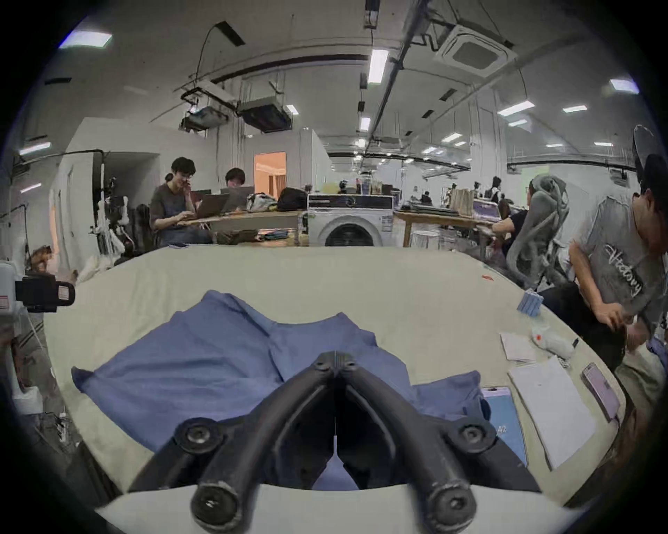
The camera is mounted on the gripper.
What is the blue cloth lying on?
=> A pale, cream-coloured table
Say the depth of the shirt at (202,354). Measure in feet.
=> 0.9
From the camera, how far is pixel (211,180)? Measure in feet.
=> 16.2
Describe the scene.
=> A wide fisheye view shows a black gripper over a pale table with a crumpled blue garment on it, and phones and white paper to the right. Behind the table, people sit at desks, some with laptops, around a white front-loading washing machine. The room is a large white workspace with exposed pipes and bright ceiling lights.
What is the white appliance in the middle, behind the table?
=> A front-loading washing machine
